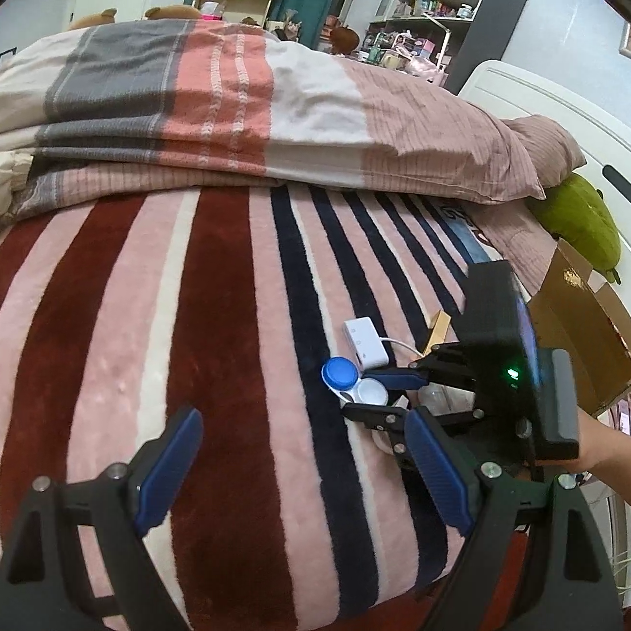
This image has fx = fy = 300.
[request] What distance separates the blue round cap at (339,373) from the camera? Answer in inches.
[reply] 9.8 inches
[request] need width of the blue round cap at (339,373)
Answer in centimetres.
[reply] 3.1 centimetres
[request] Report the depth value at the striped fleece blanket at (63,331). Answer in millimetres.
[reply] 200 millimetres
